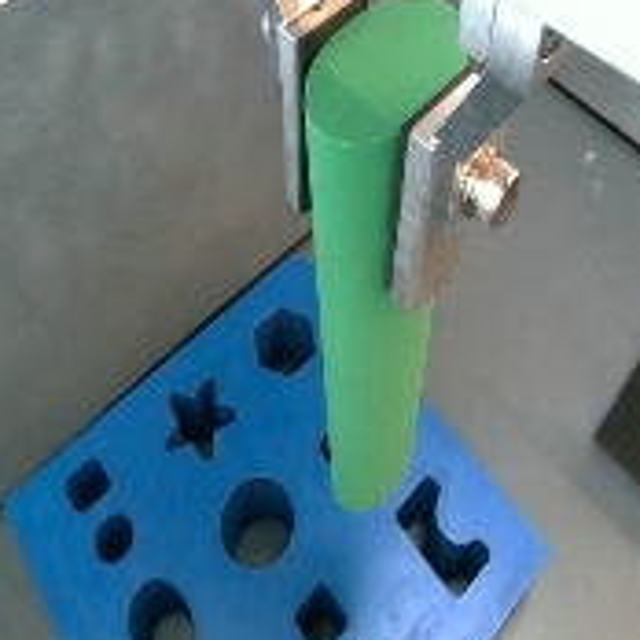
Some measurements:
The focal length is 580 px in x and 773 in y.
nearest to cam (the point at (380, 321)|the point at (549, 196)) = point at (380, 321)
viewer distance to the point at (538, 12) (millimetres) = 77
the point at (211, 75) z-depth (millimetres) = 447
the point at (314, 443) z-depth (millimetres) = 358
measured distance the point at (380, 321) to the point at (538, 12) (millimetres) = 87
real distance the point at (64, 20) to the point at (53, 68) (millimetres) = 26
the point at (53, 68) depth (from camera) (millimetres) = 397
